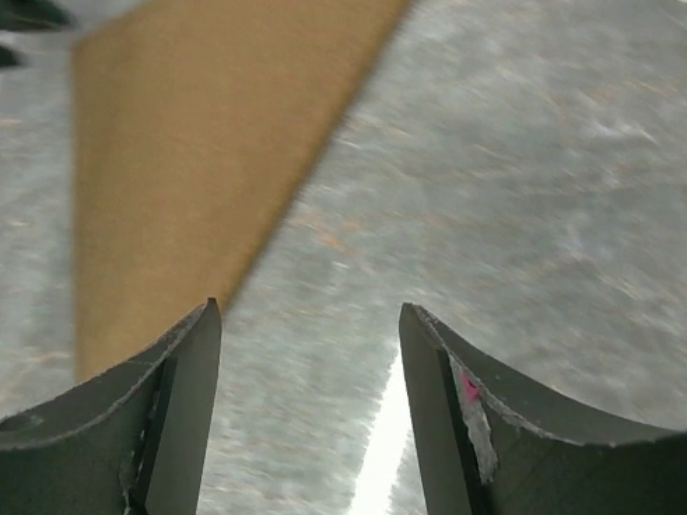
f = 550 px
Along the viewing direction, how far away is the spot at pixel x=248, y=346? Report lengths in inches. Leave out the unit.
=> 15
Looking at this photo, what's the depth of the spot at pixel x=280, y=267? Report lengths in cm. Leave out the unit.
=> 39
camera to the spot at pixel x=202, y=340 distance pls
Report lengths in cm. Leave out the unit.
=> 12
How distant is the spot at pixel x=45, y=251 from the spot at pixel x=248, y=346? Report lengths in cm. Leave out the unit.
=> 25
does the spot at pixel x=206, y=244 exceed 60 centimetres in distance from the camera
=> Nope.
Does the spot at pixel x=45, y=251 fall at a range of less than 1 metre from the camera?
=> Yep.
